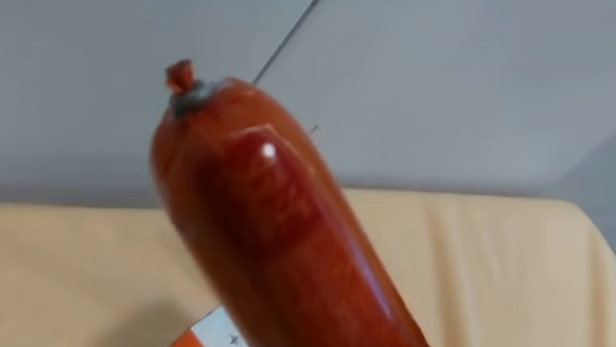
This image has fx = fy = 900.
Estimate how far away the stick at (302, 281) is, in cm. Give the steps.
Actual span ≈ 2.7 cm
Edges: (235, 321), (368, 242)
Span in pixels = sqrt((368 - 235)^2 + (321 - 242)^2) = 155 px
Distance = focal length * actual span / span in pixels = 900 * 2.7 / 155 = 15.7 cm
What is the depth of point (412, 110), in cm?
66.8
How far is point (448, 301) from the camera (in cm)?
67.8
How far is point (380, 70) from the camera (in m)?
0.612
